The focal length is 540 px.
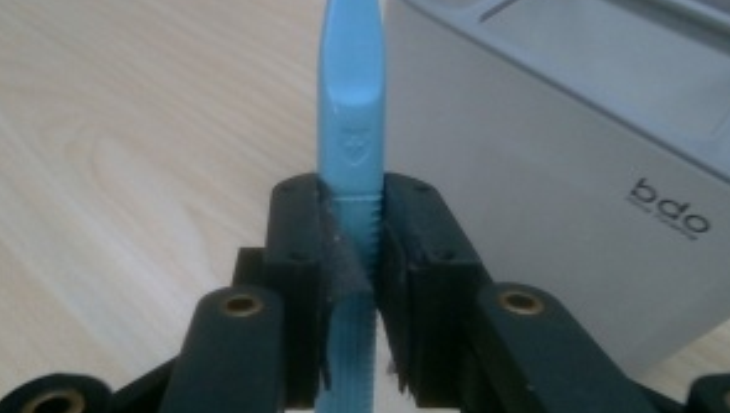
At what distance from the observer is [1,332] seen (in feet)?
0.642

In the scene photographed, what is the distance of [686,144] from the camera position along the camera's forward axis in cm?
14.4

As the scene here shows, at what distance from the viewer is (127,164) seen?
9.98 inches

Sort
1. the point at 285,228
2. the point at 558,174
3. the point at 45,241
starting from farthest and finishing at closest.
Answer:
1. the point at 45,241
2. the point at 558,174
3. the point at 285,228

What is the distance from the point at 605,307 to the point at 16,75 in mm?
310

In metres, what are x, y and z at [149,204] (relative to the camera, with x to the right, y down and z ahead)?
(-0.101, -0.001, 0.242)

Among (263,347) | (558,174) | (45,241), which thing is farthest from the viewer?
(45,241)

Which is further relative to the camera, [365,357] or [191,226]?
[191,226]

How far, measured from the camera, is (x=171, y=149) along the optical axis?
0.263 metres

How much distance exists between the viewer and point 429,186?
10.1 cm

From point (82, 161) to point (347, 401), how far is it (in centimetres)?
20.9

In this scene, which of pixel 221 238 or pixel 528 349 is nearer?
pixel 528 349

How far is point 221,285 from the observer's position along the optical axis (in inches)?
8.81

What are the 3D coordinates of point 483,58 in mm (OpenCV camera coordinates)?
(35, -44, 164)

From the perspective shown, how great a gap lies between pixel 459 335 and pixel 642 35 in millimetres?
174

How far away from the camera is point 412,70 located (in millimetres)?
188

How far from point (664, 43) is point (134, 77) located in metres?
0.254

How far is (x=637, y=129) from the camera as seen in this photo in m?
0.147

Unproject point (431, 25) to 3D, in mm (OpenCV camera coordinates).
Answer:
(21, -57, 170)

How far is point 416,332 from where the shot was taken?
7.8 cm

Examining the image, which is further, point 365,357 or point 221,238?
point 221,238

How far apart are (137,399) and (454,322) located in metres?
0.043

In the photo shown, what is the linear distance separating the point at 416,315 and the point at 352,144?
0.105 ft
